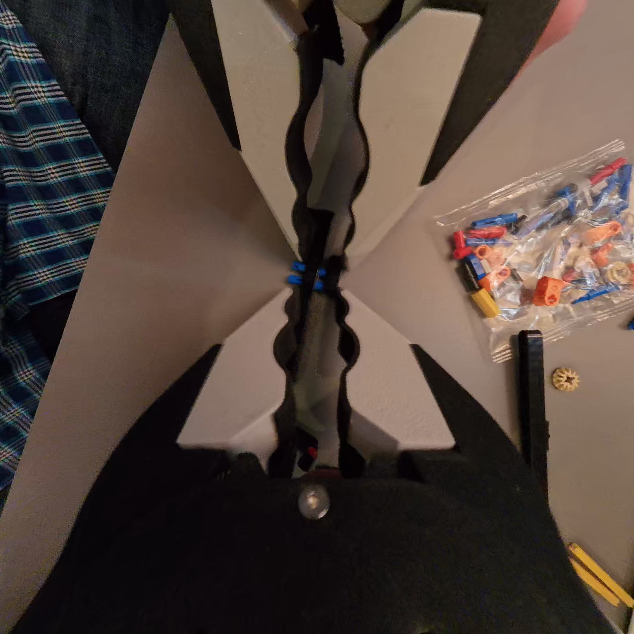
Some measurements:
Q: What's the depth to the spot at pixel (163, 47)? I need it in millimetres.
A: Close to 164 millimetres.
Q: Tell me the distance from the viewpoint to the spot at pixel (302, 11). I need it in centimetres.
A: Approximately 7.8 centimetres.
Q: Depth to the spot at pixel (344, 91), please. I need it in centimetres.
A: I'd say 15.9 centimetres.
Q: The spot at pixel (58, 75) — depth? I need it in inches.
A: 6.6 inches or so.
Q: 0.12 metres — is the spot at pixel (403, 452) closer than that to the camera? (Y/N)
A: Y
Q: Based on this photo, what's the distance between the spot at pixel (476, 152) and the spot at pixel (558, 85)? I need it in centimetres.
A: Close to 6.1 centimetres.
